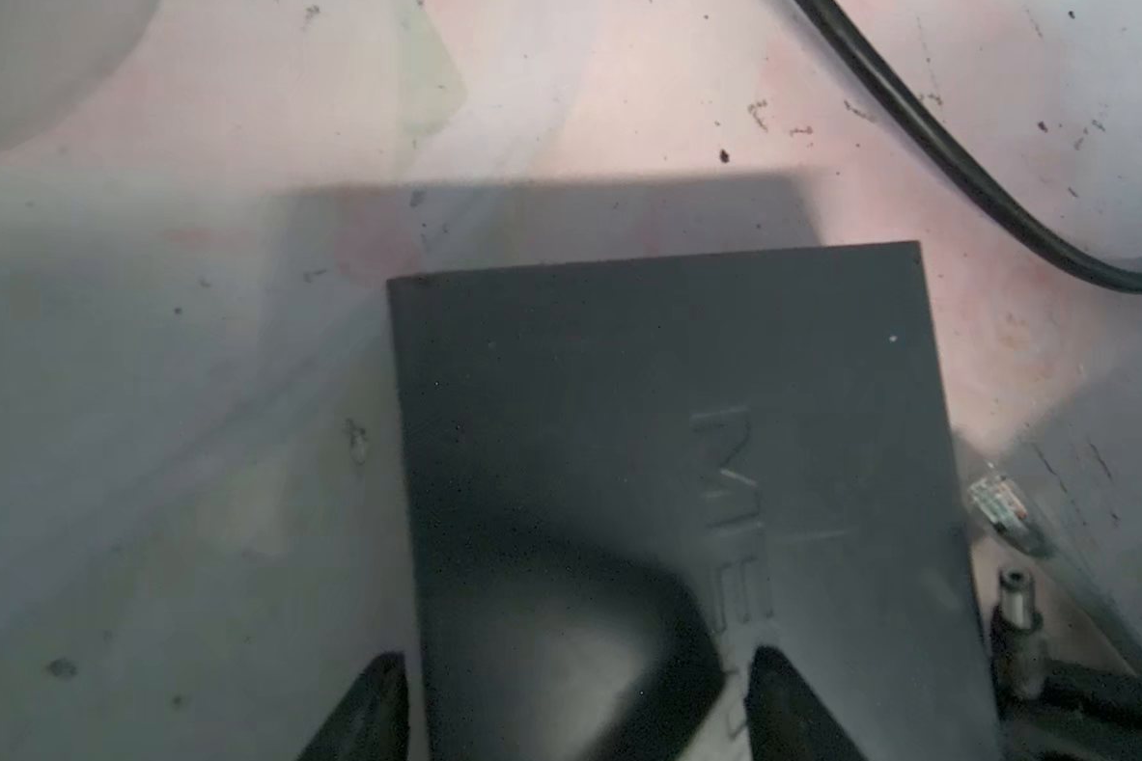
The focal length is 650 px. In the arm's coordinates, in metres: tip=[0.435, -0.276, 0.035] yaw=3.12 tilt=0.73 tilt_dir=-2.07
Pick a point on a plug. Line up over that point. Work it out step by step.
Plug: at (1014, 600)
Where the gripper would land: (567, 679)
Error right in the picture ≈ 0.092 m
Error up in the picture ≈ 0.002 m
Picture right, in the arm's axes = (cos(yaw), sin(yaw)) = (cos(3.12), sin(3.12)) = (-1.000, 0.022)
Picture up, in the arm's axes = (-sin(yaw), cos(yaw)) = (-0.022, -1.000)
Move = error right × picture right + error up × picture up = 0.092 × (-1.000, 0.022) + 0.002 × (-0.022, -1.000) = (-0.092, 0.000) m
Target = tip + move = (0.435, -0.276) + (-0.092, 0.000) = (0.343, -0.276) m
Length of the move = √((-0.092)² + 0.000²) = 0.092 m
Already lined up (within 0.02 m)? 0.092 ≥ 0.02, so no
